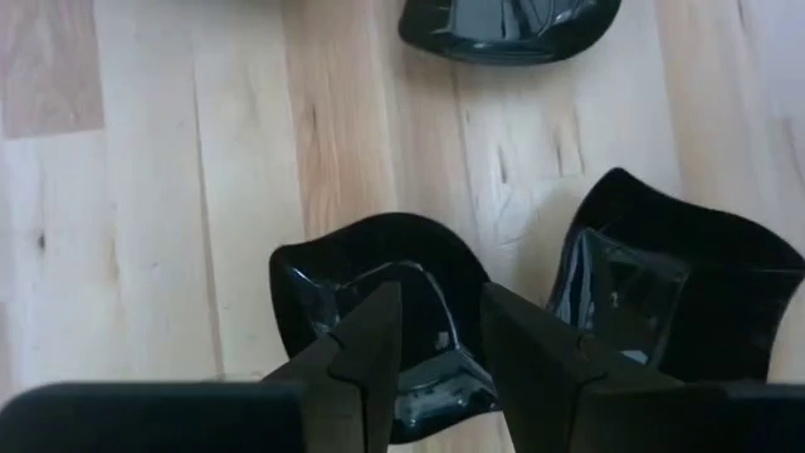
Input: Should the end effector go left or right so it's aligned with the held plate at (379, 269)?
Output: left
Input: How far must the jaws travel forward to reach the level of the held plate at (379, 269)? Roughly is fine.
Output: about 58 millimeters
